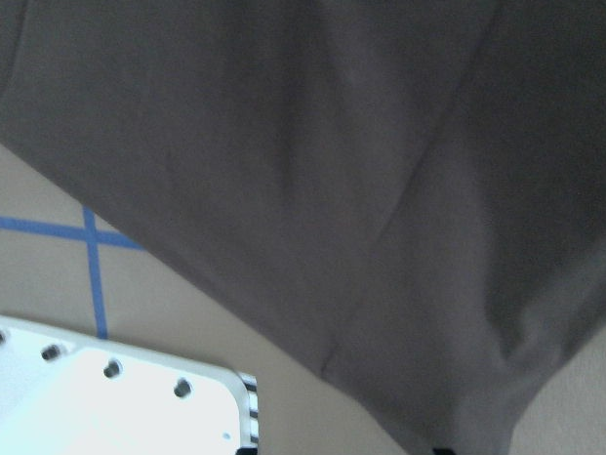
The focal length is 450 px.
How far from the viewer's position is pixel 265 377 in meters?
0.290

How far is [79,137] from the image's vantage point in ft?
0.992

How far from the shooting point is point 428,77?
0.220 metres

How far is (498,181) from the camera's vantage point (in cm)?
21.9

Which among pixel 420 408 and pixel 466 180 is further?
pixel 420 408

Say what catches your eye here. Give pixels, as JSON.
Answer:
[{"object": "white plate", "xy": [90, 402]}]

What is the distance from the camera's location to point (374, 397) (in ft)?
0.872

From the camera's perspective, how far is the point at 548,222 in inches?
8.41

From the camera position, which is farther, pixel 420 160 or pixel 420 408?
pixel 420 408

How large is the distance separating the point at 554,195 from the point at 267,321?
0.172 m

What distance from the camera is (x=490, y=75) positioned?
8.27 inches

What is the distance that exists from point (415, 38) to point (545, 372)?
17.9cm

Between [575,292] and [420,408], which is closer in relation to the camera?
[575,292]

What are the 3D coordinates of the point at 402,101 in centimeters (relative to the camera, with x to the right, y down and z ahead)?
(5.0, -6.4, 22.6)

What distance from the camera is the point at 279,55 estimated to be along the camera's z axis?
0.243m

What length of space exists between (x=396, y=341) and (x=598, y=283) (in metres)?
0.103

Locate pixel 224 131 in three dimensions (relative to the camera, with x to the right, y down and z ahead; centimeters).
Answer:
(-4.5, -5.6, 26.3)

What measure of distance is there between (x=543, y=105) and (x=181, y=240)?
21.6cm
